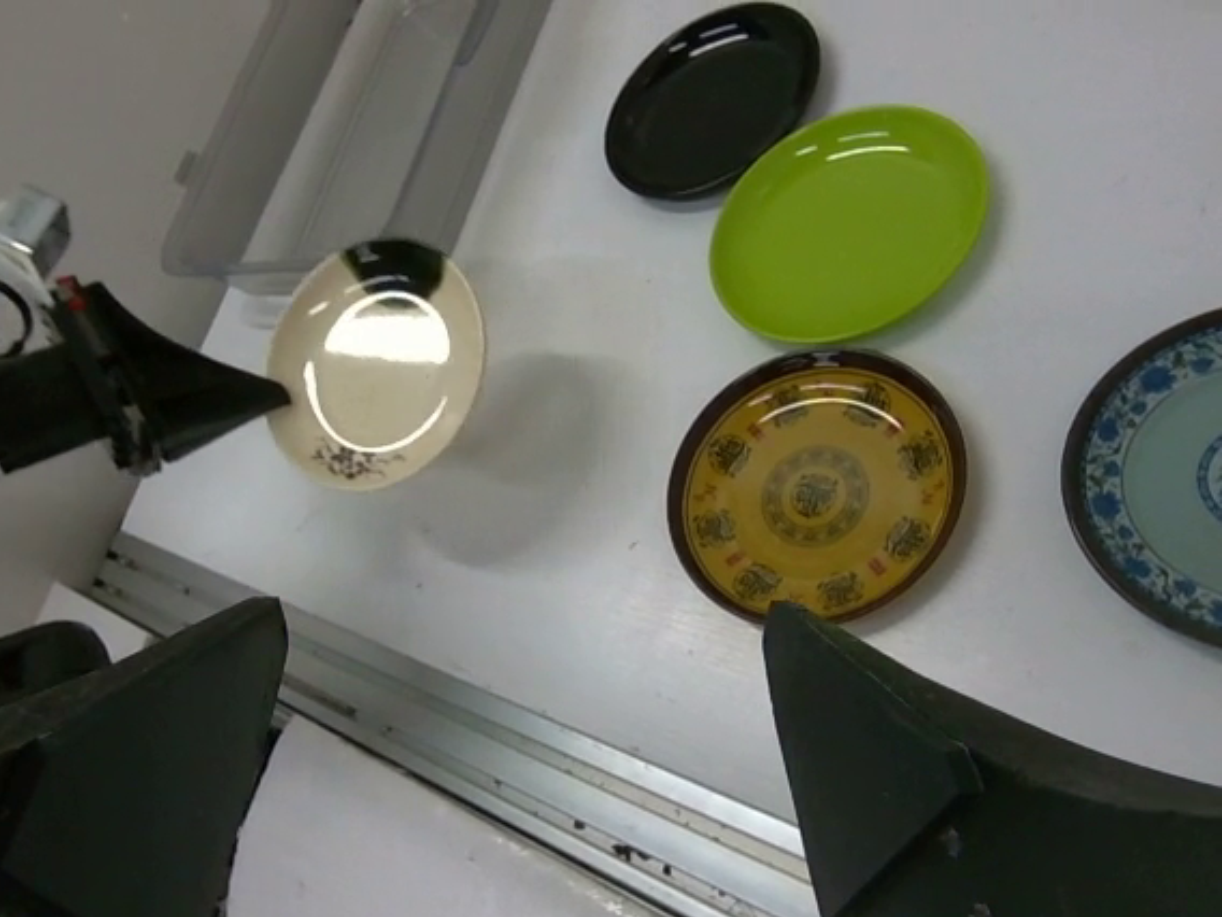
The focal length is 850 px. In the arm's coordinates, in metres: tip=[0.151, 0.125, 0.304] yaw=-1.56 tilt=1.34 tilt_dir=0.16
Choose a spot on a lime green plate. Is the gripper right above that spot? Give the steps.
Lime green plate: pixel (857, 216)
Going straight down, the gripper lands at: (907, 779)
Gap right in the image ≈ 0.024 m (as if seen from straight overhead; perspective puts the point's pixel left of the landing spot)
Gap up in the image ≈ 0.303 m
Image right, in the arm's axes = (cos(yaw), sin(yaw)) = (cos(-1.56), sin(-1.56)) = (0.011, -1.000)
Image up, in the arm's axes = (-sin(yaw), cos(yaw)) = (1.000, 0.011)
Move = gap right × image right + gap up × image up = 0.024 × (0.011, -1.000) + 0.303 × (1.000, 0.011) = (0.303, -0.021) m
Goal = tip + move = (0.151, 0.125) + (0.303, -0.021) = (0.454, 0.104) m
Distance to move = √(0.303² + (-0.021)²) = 0.304 m
Lined up (within 0.02 m)? 0.304 ≥ 0.02, so no
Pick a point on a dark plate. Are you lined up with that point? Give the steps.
Dark plate: pixel (1143, 450)
Going straight down, the gripper lands at: (907, 779)
Gap right in the image ≈ 0.119 m
Gap up in the image ≈ 0.128 m
Image right, in the arm's axes = (cos(yaw), sin(yaw)) = (cos(-1.56), sin(-1.56)) = (0.011, -1.000)
Image up, in the arm's axes = (-sin(yaw), cos(yaw)) = (1.000, 0.011)
Move = gap right × image right + gap up × image up = 0.119 × (0.011, -1.000) + 0.128 × (1.000, 0.011) = (0.129, -0.118) m
Goal = tip + move = (0.151, 0.125) + (0.129, -0.118) = (0.280, 0.007) m
Distance to move = √(0.129² + (-0.118)²) = 0.175 m
Lined up (within 0.02 m)? 0.175 ≥ 0.02, so no
